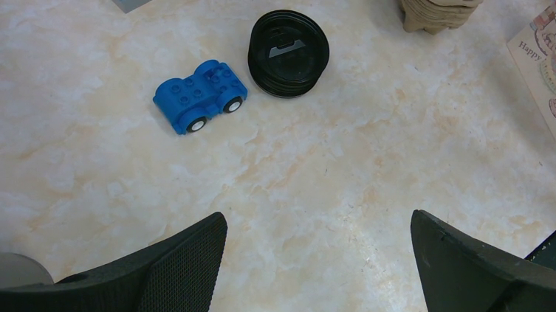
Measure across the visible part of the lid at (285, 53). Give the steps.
Physical size ≈ 9.3 cm
Opposite edges: (249, 47), (327, 61)
Size in pixels = √((327 - 249)² + (61 - 47)²) = 79 px
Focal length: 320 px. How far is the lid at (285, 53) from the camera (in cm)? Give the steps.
Depth = focal length × physical size / size in pixels = 320 × 9.3 / 79 = 37.7 cm
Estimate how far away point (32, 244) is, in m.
0.300
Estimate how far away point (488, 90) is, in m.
0.497
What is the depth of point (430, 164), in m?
0.431
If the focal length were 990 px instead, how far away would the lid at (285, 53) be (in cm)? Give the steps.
Depth = focal length × physical size / size in pixels = 990 × 9.3 / 79 = 116.5 cm
